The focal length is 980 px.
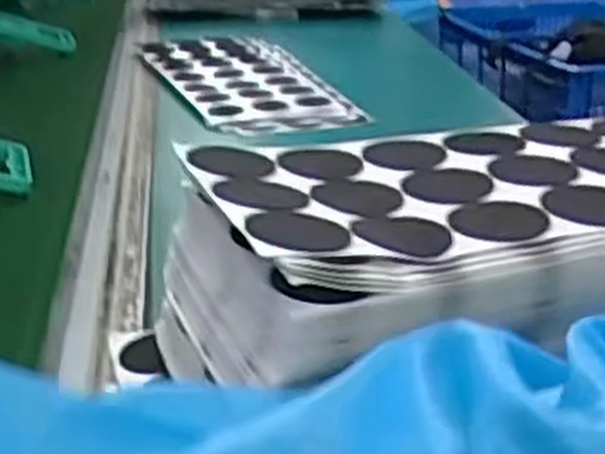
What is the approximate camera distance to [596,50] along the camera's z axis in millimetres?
2127

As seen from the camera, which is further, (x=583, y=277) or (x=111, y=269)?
(x=111, y=269)

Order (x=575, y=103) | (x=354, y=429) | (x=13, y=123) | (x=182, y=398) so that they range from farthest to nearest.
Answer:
(x=575, y=103) > (x=13, y=123) > (x=182, y=398) > (x=354, y=429)

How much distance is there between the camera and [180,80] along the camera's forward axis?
869 mm

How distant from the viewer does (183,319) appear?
0.382m

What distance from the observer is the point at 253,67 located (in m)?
0.914

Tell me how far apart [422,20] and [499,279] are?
82.87 inches

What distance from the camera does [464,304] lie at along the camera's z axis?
1.032 ft

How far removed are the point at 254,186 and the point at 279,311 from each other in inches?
2.77

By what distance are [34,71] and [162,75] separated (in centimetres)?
20.3

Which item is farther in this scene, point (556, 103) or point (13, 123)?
point (556, 103)

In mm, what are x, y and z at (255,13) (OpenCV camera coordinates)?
(-58, -262, 1209)

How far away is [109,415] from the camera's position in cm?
26.0

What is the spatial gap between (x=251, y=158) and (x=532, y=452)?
0.197 m

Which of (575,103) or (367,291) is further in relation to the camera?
(575,103)

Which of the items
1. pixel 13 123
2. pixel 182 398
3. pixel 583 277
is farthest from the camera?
pixel 13 123

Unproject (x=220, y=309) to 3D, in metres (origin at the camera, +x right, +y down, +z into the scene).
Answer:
(-0.029, 0.029, 0.344)

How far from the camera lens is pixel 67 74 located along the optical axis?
103.2 centimetres

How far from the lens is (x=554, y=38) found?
2.461 m

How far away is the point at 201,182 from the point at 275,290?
7.4 cm

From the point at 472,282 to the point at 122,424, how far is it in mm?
122

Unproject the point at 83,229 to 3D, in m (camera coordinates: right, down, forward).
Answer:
(-0.131, 0.002, 0.586)

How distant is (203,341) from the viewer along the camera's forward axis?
0.358 meters
